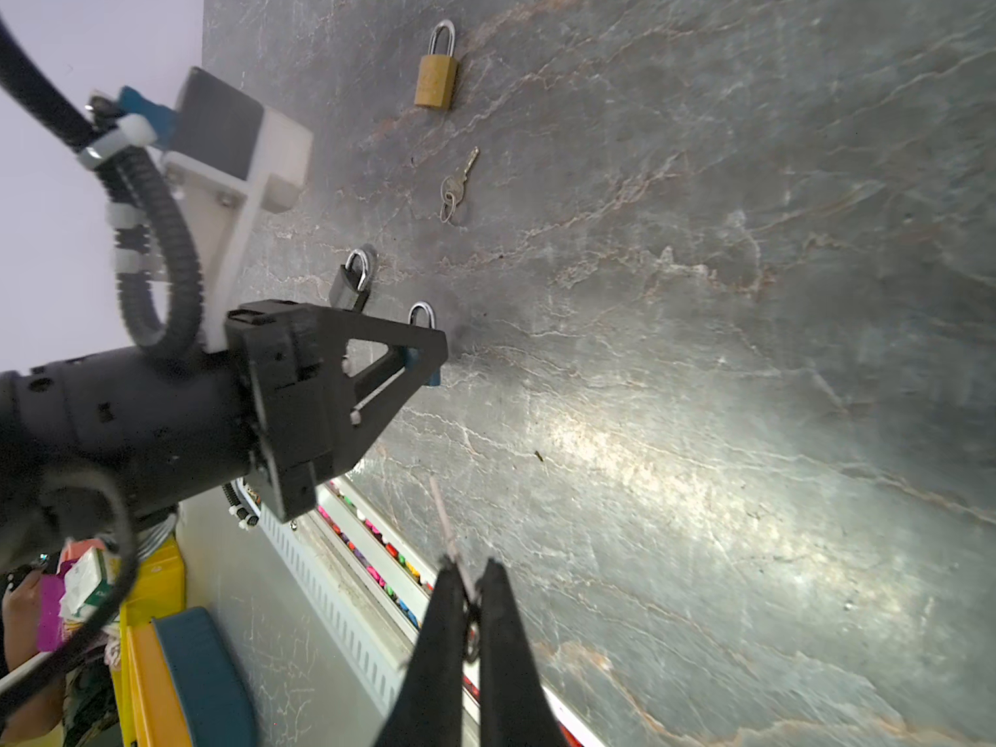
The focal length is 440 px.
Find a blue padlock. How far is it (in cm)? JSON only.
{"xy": [423, 306], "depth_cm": 27.2}
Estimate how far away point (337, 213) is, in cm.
34.2
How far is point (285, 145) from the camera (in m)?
0.171
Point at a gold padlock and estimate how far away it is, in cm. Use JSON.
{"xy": [436, 79], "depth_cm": 24.3}
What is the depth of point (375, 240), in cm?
30.7
